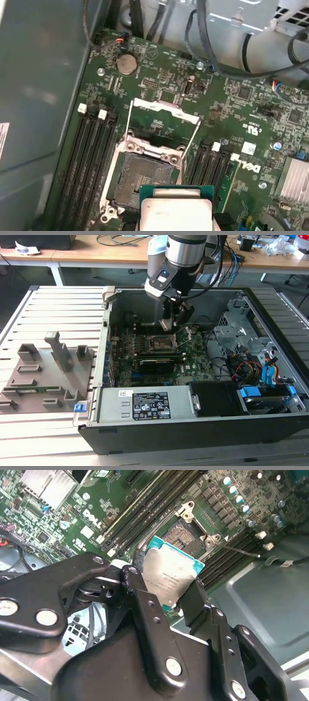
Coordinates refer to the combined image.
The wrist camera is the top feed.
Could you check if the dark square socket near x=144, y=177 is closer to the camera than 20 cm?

no

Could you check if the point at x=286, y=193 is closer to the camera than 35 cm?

yes

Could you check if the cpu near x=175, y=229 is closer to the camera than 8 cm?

no

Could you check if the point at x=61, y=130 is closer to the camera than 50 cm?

yes

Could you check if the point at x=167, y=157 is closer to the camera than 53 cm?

yes

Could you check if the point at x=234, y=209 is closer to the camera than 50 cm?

yes

